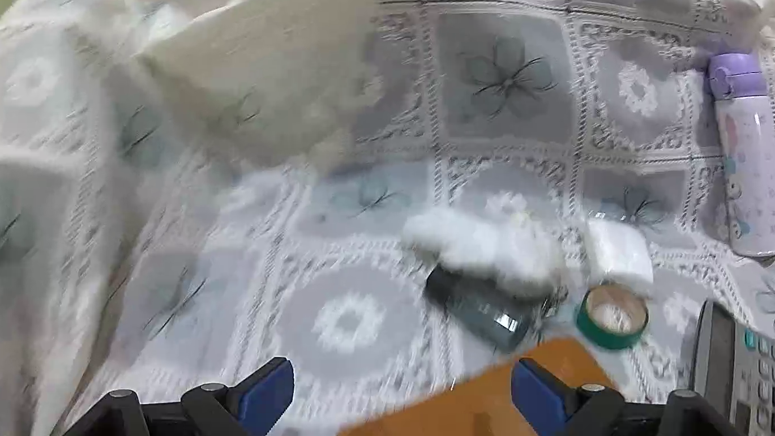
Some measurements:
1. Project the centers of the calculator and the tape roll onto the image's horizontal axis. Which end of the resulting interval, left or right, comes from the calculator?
right
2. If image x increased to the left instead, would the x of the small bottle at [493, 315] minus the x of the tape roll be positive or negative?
positive
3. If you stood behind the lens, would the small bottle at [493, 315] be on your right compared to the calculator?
no
